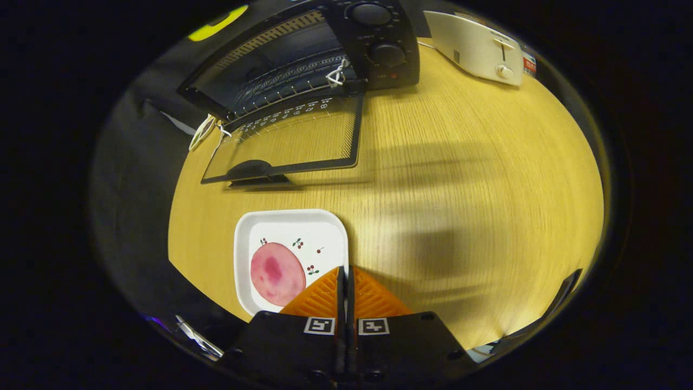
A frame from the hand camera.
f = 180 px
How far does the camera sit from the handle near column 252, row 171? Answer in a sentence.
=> The distance between the lens and the handle near column 252, row 171 is 17.4 centimeters.
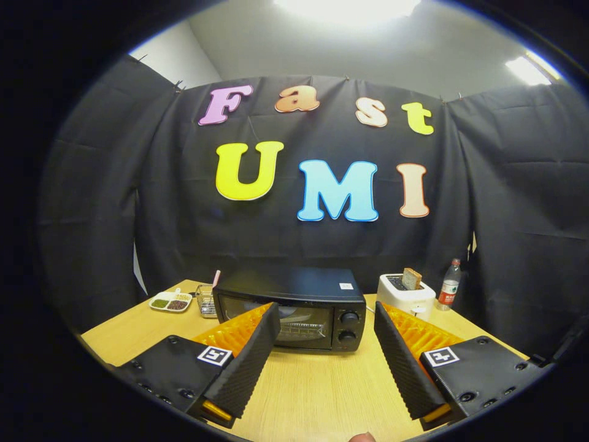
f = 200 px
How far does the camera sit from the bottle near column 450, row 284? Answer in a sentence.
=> The distance between the lens and the bottle near column 450, row 284 is 48.4 centimeters.
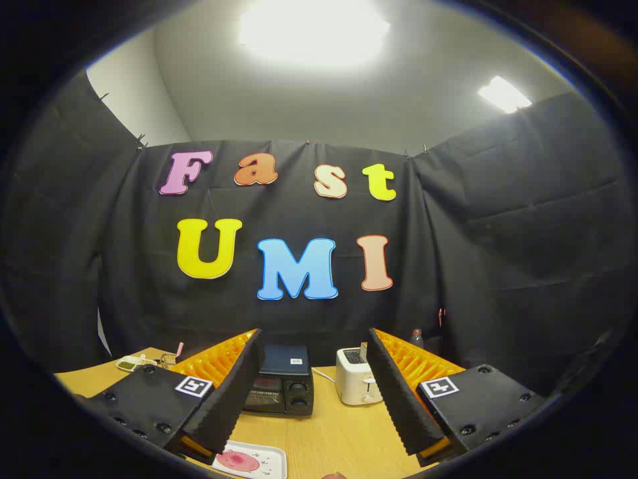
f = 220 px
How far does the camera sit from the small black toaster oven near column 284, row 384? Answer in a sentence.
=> The distance between the lens and the small black toaster oven near column 284, row 384 is 37.6 centimeters.
